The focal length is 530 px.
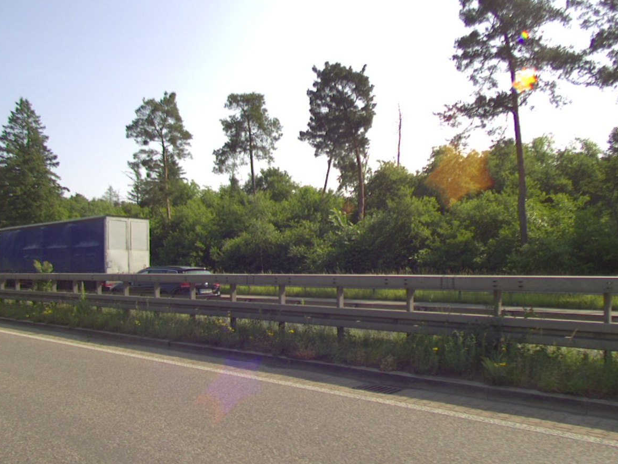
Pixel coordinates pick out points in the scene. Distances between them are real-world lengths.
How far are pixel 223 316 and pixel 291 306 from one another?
132 centimetres

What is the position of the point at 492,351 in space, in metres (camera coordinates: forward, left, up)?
(6.68, -2.30, -1.45)

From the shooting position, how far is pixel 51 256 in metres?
28.8

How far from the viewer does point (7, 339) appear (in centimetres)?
1101

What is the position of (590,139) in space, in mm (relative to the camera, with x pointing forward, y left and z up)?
(59503, -30430, 9644)

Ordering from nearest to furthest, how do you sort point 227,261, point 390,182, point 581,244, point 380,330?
1. point 380,330
2. point 581,244
3. point 227,261
4. point 390,182

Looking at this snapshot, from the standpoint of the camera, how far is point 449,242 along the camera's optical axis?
3881 cm

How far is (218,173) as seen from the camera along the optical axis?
47746mm

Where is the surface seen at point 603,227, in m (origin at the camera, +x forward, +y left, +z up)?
(30.62, -16.51, 0.24)

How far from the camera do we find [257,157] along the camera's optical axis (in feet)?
153

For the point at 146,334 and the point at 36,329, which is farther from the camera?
the point at 36,329

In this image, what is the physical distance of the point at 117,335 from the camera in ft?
35.9

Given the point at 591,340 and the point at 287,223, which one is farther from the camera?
the point at 287,223

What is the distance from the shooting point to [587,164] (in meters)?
53.1

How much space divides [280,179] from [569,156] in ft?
111

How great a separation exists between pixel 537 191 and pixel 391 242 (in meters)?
13.9

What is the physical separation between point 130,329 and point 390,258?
2726 centimetres

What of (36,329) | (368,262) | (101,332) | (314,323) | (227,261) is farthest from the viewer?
(227,261)

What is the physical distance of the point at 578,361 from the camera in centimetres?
682

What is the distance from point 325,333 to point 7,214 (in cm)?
8136

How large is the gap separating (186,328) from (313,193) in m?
45.5

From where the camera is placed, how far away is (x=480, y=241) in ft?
122

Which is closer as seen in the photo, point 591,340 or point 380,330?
point 591,340
